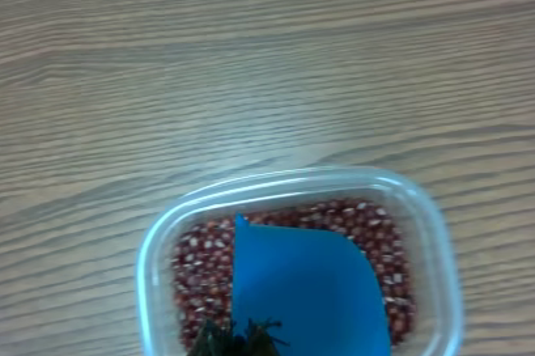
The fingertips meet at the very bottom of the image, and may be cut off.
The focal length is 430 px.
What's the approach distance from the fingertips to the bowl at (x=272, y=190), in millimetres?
127 millimeters

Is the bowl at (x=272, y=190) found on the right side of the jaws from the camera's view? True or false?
true

